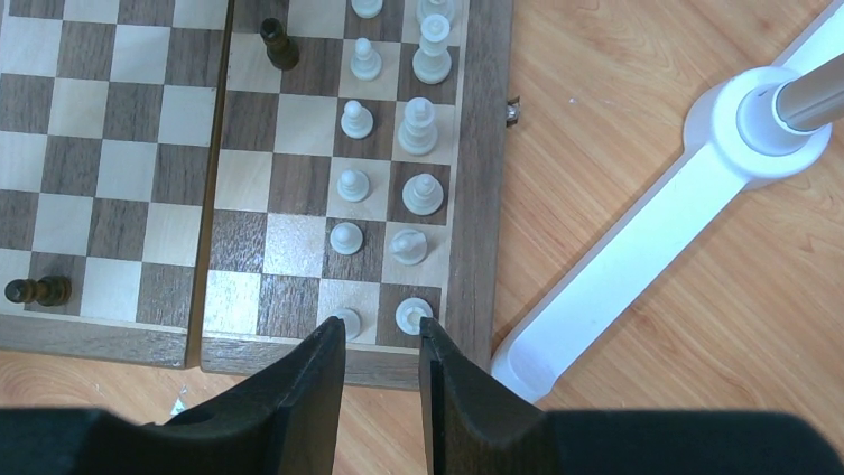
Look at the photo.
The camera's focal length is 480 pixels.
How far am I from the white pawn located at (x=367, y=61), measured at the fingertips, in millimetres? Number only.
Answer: 147
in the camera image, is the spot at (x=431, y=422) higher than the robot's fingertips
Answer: no
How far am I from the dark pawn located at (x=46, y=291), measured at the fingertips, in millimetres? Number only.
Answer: 186
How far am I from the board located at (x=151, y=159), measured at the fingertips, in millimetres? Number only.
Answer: 172
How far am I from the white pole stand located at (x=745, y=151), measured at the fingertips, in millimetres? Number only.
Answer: 208
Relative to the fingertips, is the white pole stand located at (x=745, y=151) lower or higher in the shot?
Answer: higher
